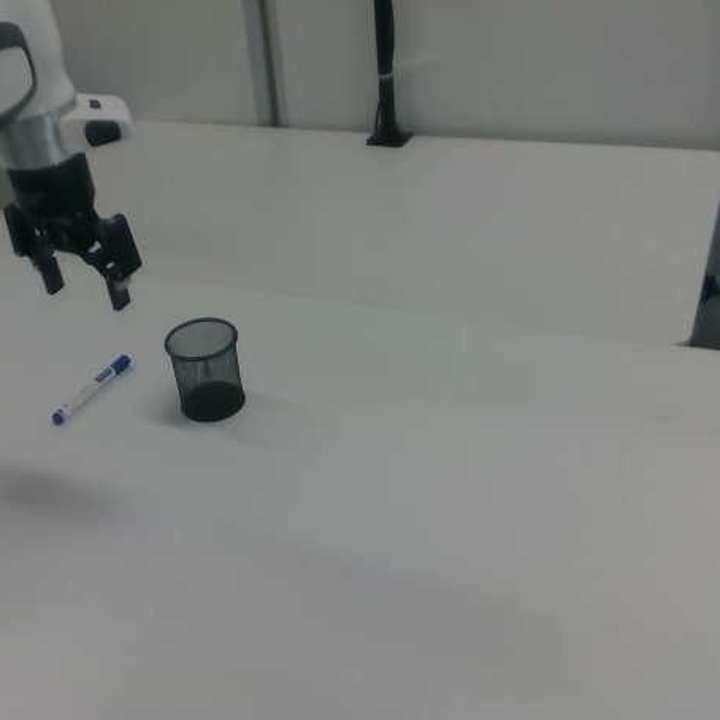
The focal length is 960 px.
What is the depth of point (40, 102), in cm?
84.0
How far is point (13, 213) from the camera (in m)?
0.967
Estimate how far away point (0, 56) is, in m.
0.763
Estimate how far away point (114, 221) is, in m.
0.911
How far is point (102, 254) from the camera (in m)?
0.942
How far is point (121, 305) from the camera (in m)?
0.967
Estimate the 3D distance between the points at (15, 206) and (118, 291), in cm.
13.7
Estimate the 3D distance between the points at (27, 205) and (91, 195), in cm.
6.0
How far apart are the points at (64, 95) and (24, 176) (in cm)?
8.5
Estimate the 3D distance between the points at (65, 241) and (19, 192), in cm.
6.5
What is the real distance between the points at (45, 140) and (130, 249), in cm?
13.5
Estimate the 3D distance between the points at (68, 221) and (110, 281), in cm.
7.0
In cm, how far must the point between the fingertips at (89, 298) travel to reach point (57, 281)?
4.6
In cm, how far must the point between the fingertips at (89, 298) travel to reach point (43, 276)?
5.4
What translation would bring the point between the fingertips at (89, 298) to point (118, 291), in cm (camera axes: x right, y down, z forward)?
3.6, -0.6, -4.5
